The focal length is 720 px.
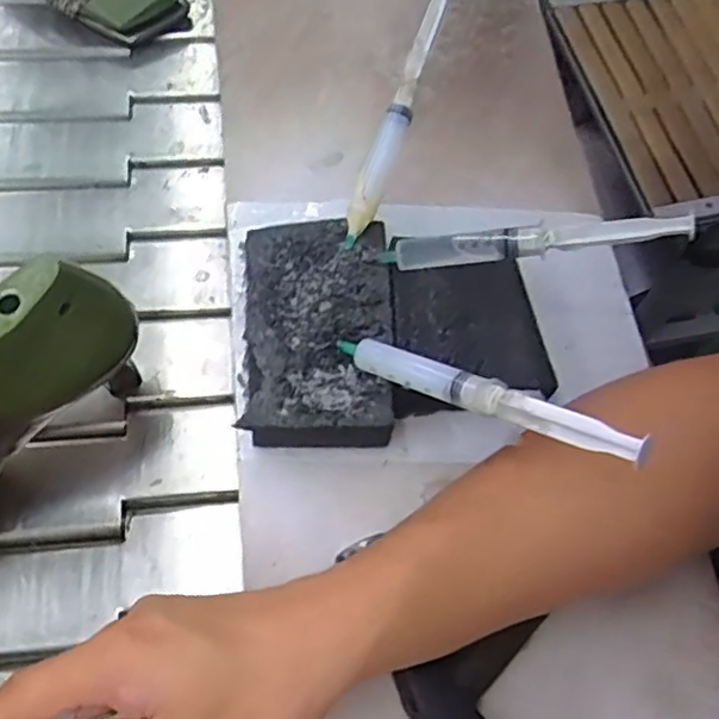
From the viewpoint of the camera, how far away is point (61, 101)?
553mm

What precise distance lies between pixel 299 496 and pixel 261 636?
114mm

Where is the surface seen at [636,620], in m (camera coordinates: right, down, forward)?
(0.140, 0.132, 0.364)

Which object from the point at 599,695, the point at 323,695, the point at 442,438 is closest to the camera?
the point at 323,695

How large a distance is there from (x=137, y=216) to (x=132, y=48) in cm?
16.4

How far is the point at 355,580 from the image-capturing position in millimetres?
293

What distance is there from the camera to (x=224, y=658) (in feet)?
0.894

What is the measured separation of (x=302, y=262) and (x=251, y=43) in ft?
0.661

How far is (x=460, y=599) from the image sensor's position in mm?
299

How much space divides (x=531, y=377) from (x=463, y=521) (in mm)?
118

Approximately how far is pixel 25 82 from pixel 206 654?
0.476 m

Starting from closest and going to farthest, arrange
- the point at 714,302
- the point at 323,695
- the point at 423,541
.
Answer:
the point at 323,695 < the point at 423,541 < the point at 714,302

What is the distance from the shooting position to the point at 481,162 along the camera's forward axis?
49.8 cm

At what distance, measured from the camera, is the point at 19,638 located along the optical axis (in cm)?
39.4

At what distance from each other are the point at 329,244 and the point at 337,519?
0.511 ft

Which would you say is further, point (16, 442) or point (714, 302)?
point (714, 302)

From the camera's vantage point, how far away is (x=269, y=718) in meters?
0.266

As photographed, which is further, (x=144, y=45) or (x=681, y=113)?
(x=681, y=113)

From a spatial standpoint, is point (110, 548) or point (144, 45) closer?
point (110, 548)

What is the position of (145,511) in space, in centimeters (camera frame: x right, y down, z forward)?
(-12.8, 9.1, 43.2)

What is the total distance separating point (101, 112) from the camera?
55.4 centimetres

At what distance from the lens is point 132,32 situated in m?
0.577

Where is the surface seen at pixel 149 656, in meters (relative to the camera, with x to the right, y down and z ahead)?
(-0.080, 0.113, 0.275)
